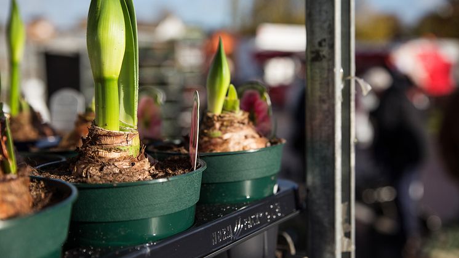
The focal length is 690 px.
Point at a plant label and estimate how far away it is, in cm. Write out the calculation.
Pixel: (194, 130)
Edge pixels: (193, 169), (196, 90)
Size in the image = sqrt((196 - 193)**2 + (169 - 90)**2) = 79 px
True size ~ 6.7 cm
Distance from the camera = focal length * true size / size in the image = 690 * 6.7 / 79 = 58.5 cm
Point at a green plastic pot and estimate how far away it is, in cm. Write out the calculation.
Pixel: (133, 210)
Edge pixels: (71, 223), (199, 196)
Size in the image = sqrt((199 - 71)**2 + (223 - 196)**2) = 131 px
True size ~ 10.0 cm
Distance from the camera = focal length * true size / size in the image = 690 * 10.0 / 131 = 52.7 cm
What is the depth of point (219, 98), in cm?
68.5
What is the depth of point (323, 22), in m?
0.691
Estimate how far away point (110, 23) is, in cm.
54.4
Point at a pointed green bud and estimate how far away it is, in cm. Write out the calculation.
Pixel: (218, 80)
Edge pixels: (214, 113), (221, 38)
Size in the image = sqrt((221 - 214)**2 + (113 - 38)**2) = 75 px
True size ~ 7.5 cm
Distance from the camera = focal length * true size / size in the image = 690 * 7.5 / 75 = 69.0 cm
